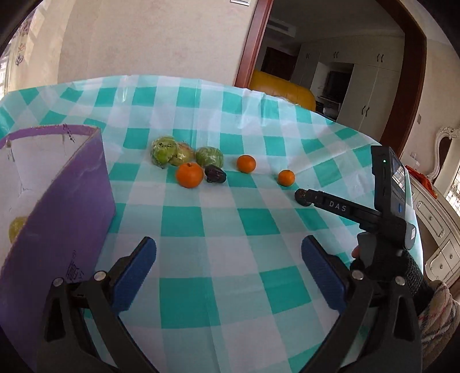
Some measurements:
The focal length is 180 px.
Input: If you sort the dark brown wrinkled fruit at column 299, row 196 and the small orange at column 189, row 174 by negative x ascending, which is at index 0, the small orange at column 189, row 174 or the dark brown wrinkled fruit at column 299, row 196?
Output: the dark brown wrinkled fruit
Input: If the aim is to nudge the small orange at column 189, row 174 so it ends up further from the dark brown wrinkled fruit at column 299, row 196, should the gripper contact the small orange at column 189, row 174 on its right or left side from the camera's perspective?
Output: right
